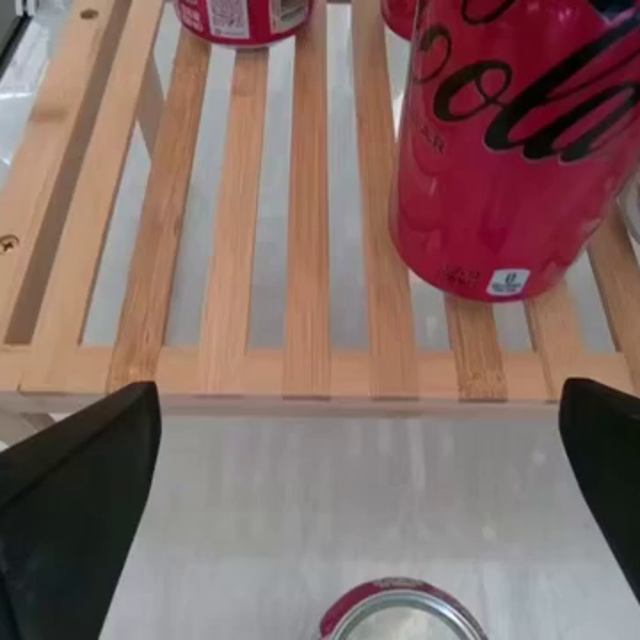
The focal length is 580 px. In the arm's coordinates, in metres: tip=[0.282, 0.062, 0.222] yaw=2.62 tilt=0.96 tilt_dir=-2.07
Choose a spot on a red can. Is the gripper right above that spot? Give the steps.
Red can: at (546, 77)
Going straight down, the gripper lands at: (342, 599)
Error right in the image ≈ 0.038 m
Error up in the image ≈ 0.059 m
Image right, in the arm's axes = (cos(yaw), sin(yaw)) = (cos(2.62), sin(2.62)) = (-0.867, 0.498)
Image up, in the arm's axes = (-sin(yaw), cos(yaw)) = (-0.498, -0.867)
Move = error right × image right + error up × image up = 0.038 × (-0.867, 0.498) + 0.059 × (-0.498, -0.867) = (-0.062, -0.032) m
Goal = tip + move = (0.282, 0.062) + (-0.062, -0.032) = (0.220, 0.030) m
Length of the move = √((-0.062)² + (-0.032)²) = 0.070 m
Lined up (within 0.02 m)? 0.070 ≥ 0.02, so no
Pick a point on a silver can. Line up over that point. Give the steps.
Silver can: at (395, 607)
Going straight down, the gripper lands at: (342, 599)
Error right in the image ≈ 0.015 m
Error up in the image ≈ -0.019 m
Image right, in the arm's axes = (cos(yaw), sin(yaw)) = (cos(2.62), sin(2.62)) = (-0.867, 0.498)
Image up, in the arm's axes = (-sin(yaw), cos(yaw)) = (-0.498, -0.867)
Move = error right × image right + error up × image up = 0.015 × (-0.867, 0.498) + (-0.019) × (-0.498, -0.867) = (-0.004, 0.024) m
Goal = tip + move = (0.282, 0.062) + (-0.004, 0.024) = (0.278, 0.086) m
Length of the move = √((-0.004)² + 0.024²) = 0.024 m
Lined up before moving (within 0.02 m)? 0.024 ≥ 0.02, so no
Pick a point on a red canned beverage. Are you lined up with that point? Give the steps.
Red canned beverage: at (226, 27)
Going straight down, the gripper lands at: (342, 599)
Error right in the image ≈ -0.047 m
Error up in the image ≈ 0.193 m
Image right, in the arm's axes = (cos(yaw), sin(yaw)) = (cos(2.62), sin(2.62)) = (-0.867, 0.498)
Image up, in the arm's axes = (-sin(yaw), cos(yaw)) = (-0.498, -0.867)
Move = error right × image right + error up × image up = -0.047 × (-0.867, 0.498) + 0.193 × (-0.498, -0.867) = (-0.055, -0.191) m
Goal = tip + move = (0.282, 0.062) + (-0.055, -0.191) = (0.227, -0.129) m
Length of the move = √((-0.055)² + (-0.191)²) = 0.199 m
Lined up (within 0.02 m)? 0.199 ≥ 0.02, so no
